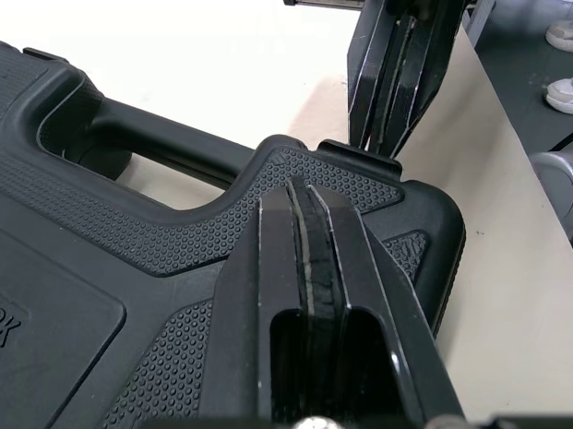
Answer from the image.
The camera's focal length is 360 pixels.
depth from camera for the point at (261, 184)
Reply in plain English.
The range from the camera to the point at (261, 184) is 11.6 cm.
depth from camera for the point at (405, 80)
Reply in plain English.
The range from the camera to the point at (405, 80) is 12.9 cm.
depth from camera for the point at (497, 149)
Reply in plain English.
The range from the camera to the point at (497, 149) is 18.0 cm.
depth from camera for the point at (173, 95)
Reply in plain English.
The range from the camera to the point at (173, 95) is 24.0 cm.
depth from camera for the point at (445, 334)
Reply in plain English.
The range from the camera to the point at (445, 334) is 13.2 cm.
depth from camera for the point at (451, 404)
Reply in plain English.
The range from the camera to the point at (451, 404) is 5.4 cm.
